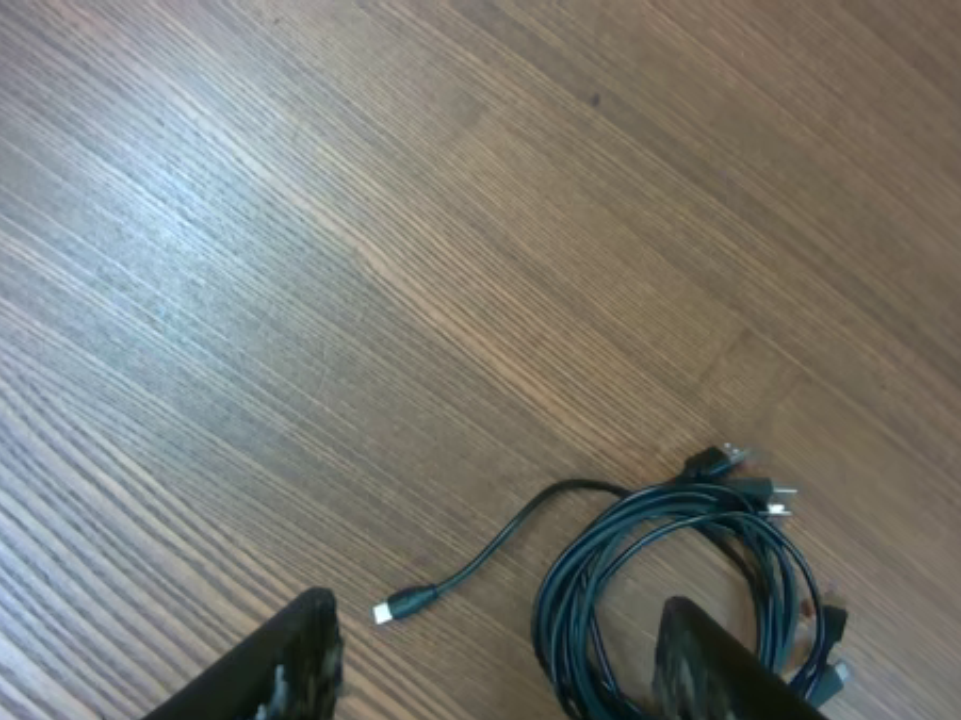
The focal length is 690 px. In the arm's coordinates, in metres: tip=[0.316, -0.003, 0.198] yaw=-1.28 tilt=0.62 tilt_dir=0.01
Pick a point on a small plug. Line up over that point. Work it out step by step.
Small plug: at (386, 614)
Going straight down, the gripper lands at: (410, 526)
Gap right in the picture: about -0.009 m
Gap up in the picture: about -0.037 m
Picture right, in the arm's axes = (cos(yaw), sin(yaw)) = (cos(-1.28), sin(-1.28)) = (0.287, -0.958)
Picture up, in the arm's axes = (-sin(yaw), cos(yaw)) = (0.958, 0.287)
Move = gap right * picture right + gap up * picture up = -0.009 * (0.287, -0.958) + (-0.037) * (0.958, 0.287) = (-0.038, -0.002) m
New position = tip + move = (0.316, -0.003) + (-0.038, -0.002) = (0.278, -0.005) m
Length of the move = sqrt((-0.038)^2 + (-0.002)^2) = 0.038 m
Lined up already (within 0.02 m)? 0.038 >= 0.02, so no
